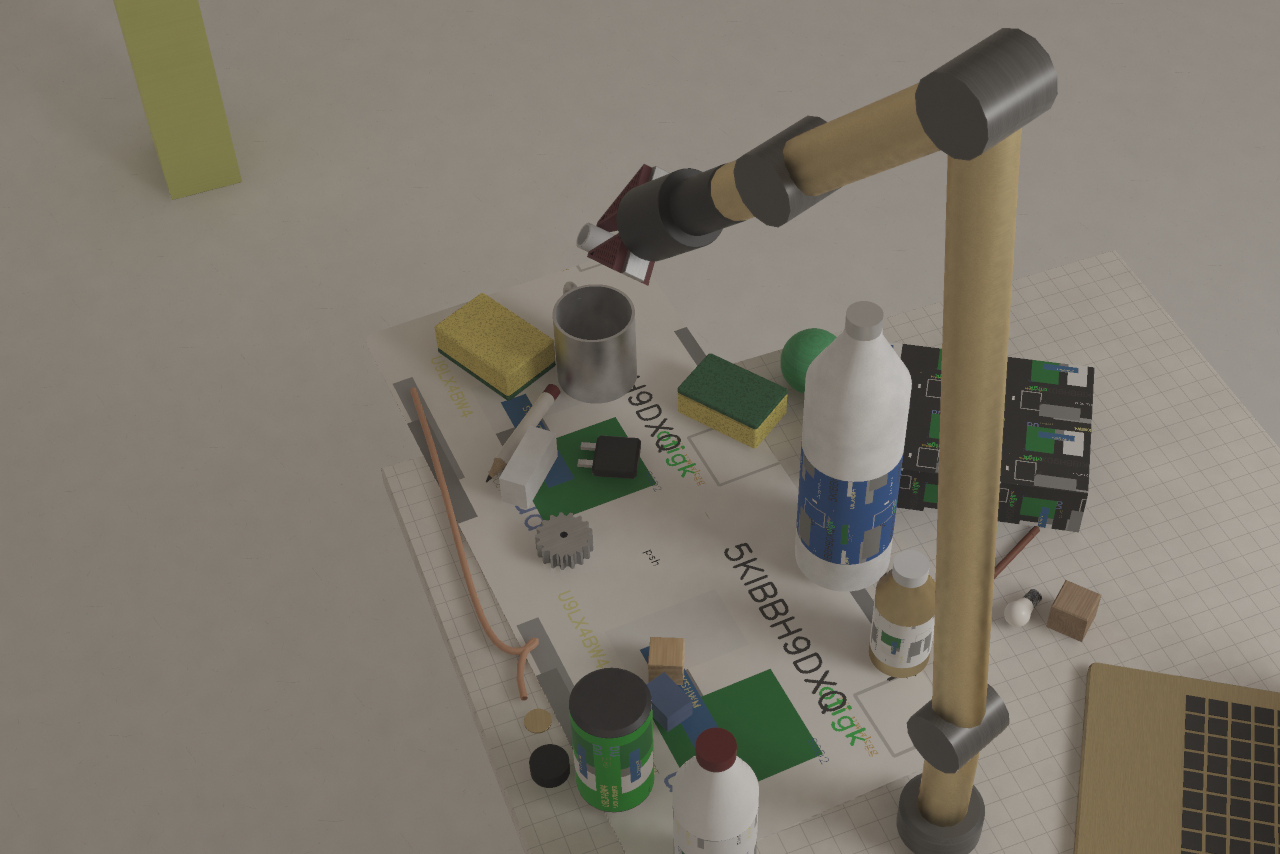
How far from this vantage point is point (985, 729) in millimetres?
1376

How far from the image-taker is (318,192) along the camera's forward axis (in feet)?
10.805

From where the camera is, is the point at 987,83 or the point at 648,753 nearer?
the point at 987,83

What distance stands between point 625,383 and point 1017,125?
34.28 inches

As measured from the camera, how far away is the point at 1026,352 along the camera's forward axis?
1.870 metres

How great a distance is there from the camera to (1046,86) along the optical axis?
0.996 meters

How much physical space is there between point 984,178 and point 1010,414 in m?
0.744

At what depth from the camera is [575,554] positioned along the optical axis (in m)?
1.690

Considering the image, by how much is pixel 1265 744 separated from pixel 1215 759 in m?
0.047

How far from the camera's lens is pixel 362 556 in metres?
2.737

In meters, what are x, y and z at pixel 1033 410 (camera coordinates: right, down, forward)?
(0.373, -0.016, 1.739)

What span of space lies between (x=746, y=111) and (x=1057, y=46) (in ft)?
2.067

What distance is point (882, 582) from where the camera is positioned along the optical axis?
1.555 meters

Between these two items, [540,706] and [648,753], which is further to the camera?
[540,706]

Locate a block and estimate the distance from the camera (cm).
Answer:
(666,658), 159.1 cm

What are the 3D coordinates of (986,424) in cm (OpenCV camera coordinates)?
(21.7, -0.2, 115.2)

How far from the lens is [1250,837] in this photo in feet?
4.868

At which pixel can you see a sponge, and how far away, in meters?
[732, 400], 1.785 meters

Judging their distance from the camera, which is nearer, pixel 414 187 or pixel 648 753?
pixel 648 753
